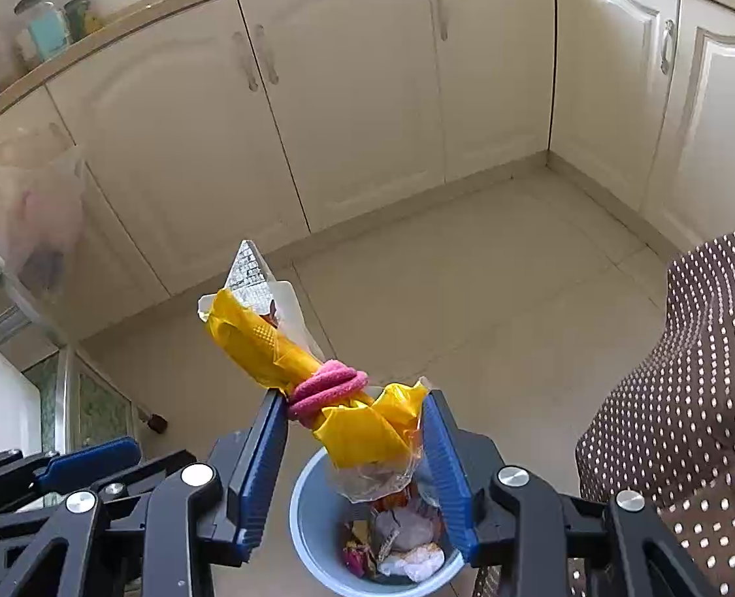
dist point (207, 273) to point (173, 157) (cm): 35
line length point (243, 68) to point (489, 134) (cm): 73
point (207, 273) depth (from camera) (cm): 103
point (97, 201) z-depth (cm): 75
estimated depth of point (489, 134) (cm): 109
